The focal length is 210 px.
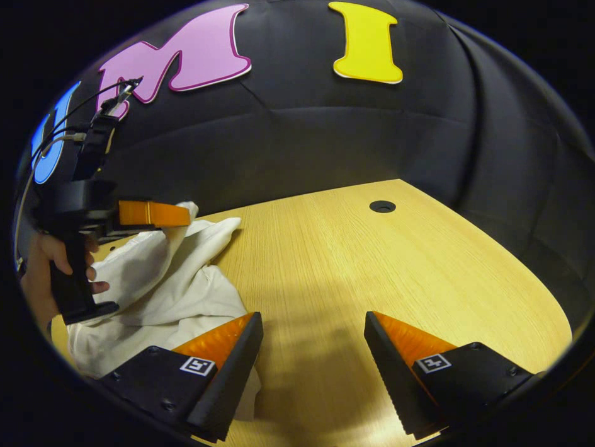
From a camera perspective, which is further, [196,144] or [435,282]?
[196,144]

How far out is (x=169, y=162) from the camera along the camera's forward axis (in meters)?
0.340

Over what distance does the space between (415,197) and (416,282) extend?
0.256 m

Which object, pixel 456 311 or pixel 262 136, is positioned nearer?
pixel 456 311

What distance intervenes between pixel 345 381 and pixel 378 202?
35.8 cm

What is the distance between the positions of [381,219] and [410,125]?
0.286 m

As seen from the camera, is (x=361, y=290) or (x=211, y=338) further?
(x=361, y=290)

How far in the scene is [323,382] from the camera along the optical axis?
12.5cm

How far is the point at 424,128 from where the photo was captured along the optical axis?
14.78 inches

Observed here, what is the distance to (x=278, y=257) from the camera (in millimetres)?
295

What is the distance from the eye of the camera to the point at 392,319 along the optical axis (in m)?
0.114

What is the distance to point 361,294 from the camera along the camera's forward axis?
0.689 ft

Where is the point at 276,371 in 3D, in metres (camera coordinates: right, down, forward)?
(-0.023, 0.160, 0.142)

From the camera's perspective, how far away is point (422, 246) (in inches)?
9.97

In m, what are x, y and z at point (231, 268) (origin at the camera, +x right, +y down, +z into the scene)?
(-0.102, 0.078, 0.289)

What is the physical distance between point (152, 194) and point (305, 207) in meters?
0.367

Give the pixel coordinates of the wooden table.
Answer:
(343, 275)

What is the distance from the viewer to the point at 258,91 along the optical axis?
0.282 m
